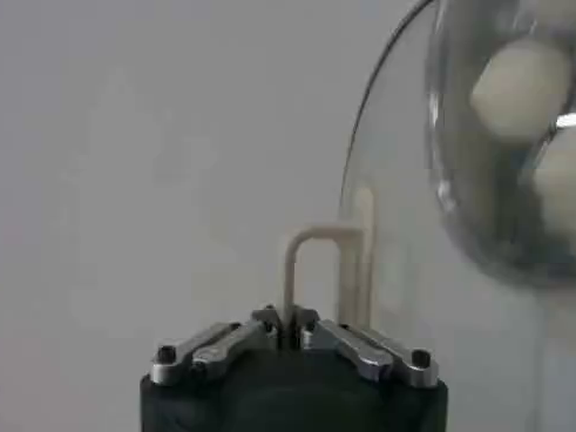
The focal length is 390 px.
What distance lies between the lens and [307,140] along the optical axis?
52.4 centimetres

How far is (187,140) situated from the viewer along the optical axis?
0.522 meters

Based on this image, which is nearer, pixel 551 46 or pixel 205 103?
pixel 551 46

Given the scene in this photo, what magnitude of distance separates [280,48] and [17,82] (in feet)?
1.224

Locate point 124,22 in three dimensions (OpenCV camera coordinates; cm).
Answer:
(-21.9, -25.9, 50.2)

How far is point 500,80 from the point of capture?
300 millimetres

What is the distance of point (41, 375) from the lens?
1.802 ft

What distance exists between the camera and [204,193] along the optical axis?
530 mm

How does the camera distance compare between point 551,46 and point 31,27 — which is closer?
point 551,46

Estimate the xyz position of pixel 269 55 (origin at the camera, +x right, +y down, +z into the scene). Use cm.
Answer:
(-2.5, -21.0, 50.6)

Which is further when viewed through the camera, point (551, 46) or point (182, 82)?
point (182, 82)

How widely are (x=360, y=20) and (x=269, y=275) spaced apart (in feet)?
1.169

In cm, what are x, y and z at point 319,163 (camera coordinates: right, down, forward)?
(4.2, -7.1, 52.7)

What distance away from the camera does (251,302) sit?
1.776 feet

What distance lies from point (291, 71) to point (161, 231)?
0.282m

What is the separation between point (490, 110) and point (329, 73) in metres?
0.253

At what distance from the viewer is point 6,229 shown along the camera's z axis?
0.537 m

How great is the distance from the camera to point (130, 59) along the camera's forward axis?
508mm

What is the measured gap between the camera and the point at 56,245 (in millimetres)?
537

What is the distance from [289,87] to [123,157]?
24.7cm

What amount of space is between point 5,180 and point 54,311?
0.668ft
